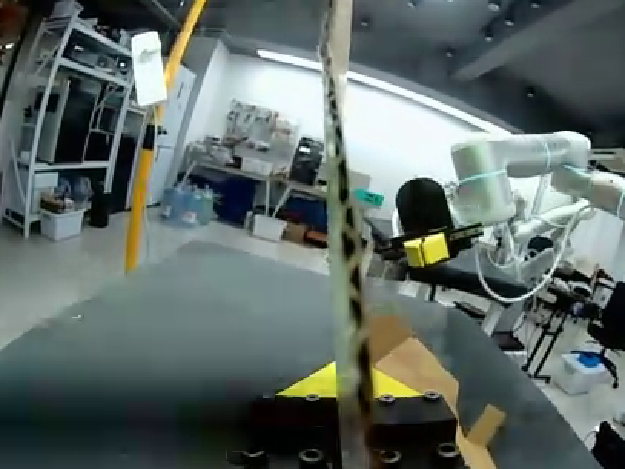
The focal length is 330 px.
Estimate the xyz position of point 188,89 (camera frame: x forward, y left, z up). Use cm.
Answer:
(400.3, 178.5, 201.0)

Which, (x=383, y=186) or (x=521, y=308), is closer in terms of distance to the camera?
(x=521, y=308)

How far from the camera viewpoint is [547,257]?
1.551m

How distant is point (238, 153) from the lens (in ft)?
15.397

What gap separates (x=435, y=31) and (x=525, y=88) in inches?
68.56

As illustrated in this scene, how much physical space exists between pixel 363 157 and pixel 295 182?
45.87 inches

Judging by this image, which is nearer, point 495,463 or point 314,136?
point 495,463

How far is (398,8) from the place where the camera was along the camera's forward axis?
3.145 metres

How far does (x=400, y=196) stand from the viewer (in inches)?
16.27

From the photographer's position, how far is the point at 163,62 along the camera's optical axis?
3.247 m

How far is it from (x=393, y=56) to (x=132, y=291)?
4896 mm

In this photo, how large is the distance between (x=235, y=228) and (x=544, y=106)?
520.3cm

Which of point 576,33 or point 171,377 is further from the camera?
point 576,33

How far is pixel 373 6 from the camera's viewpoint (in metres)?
3.263

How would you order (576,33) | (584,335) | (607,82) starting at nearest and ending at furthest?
1. (576,33)
2. (607,82)
3. (584,335)

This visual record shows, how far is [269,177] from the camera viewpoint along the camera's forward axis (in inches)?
170.59

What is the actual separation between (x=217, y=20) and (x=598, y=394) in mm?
6515

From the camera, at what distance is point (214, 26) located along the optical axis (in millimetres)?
4065

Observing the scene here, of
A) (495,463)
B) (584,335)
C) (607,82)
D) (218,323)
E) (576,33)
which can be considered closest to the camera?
(495,463)

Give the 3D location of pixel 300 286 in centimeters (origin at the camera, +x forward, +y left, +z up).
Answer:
(61.3, 2.4, -9.9)

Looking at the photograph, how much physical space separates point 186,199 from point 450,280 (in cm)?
308.0

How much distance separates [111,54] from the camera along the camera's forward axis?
241.6 centimetres

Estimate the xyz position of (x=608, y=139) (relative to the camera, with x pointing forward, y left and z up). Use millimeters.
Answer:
(3387, -4647, 1619)
